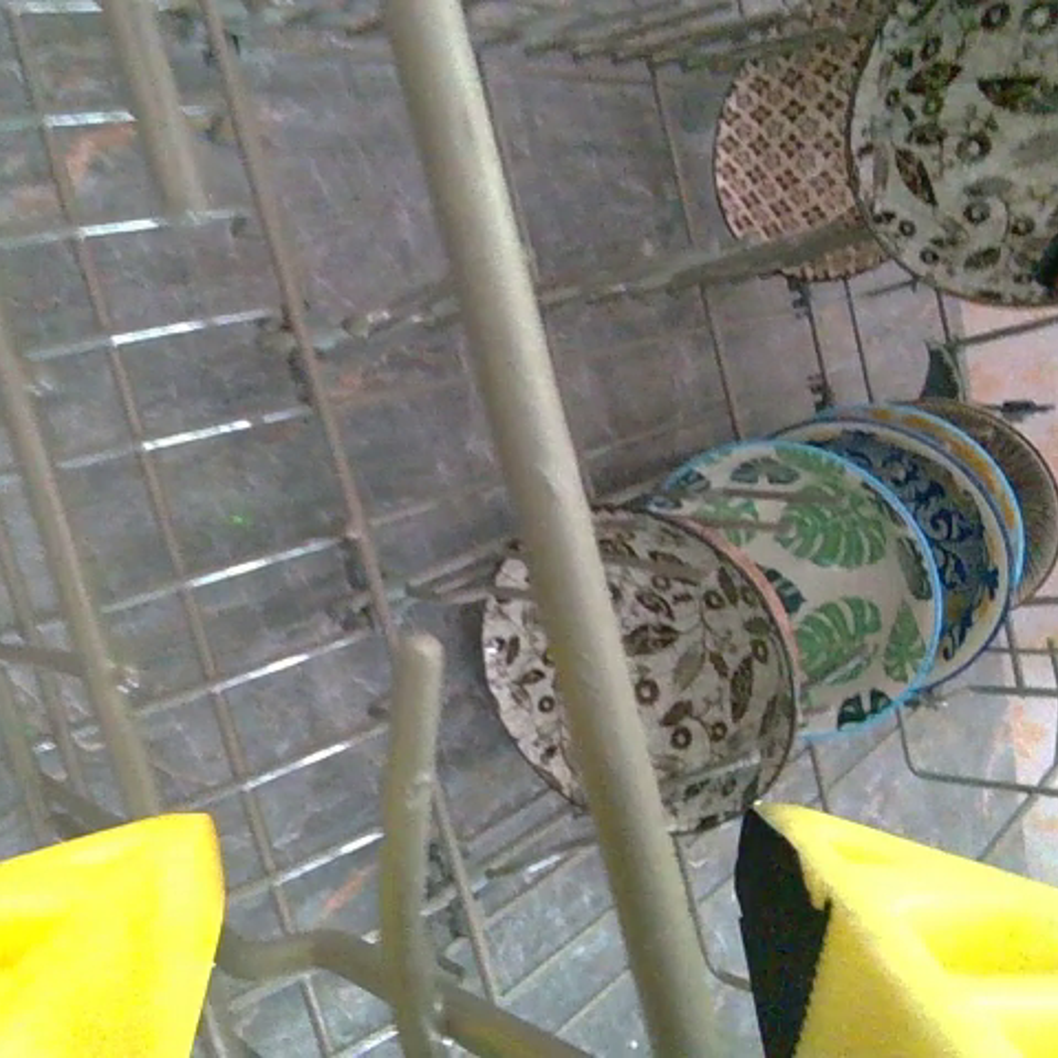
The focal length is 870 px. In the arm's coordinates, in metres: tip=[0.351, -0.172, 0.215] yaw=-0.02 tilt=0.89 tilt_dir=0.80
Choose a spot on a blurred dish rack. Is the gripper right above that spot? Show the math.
Blurred dish rack: at (530, 483)
Spot straight below the gripper: (32, 739)
Error right in the image ≈ -0.027 m (measured parallel to the ground, though from here the point appears right of the landing spot)
Error up in the image ≈ 0.031 m
Image right, in the arm's axes = (cos(yaw), sin(yaw)) = (cos(-0.02), sin(-0.02)) = (1.000, -0.020)
Image up, in the arm's axes = (-sin(yaw), cos(yaw)) = (0.020, 1.000)
Move = error right × image right + error up × image up = -0.027 × (1.000, -0.020) + 0.031 × (0.020, 1.000) = (-0.026, 0.032) m
New position = tip + move = (0.351, -0.172) + (-0.026, 0.032) = (0.325, -0.140) m
Length of the move = √((-0.026)² + 0.032²) = 0.041 m
Lined up (within 0.02 m)? 0.041 ≥ 0.02, so no
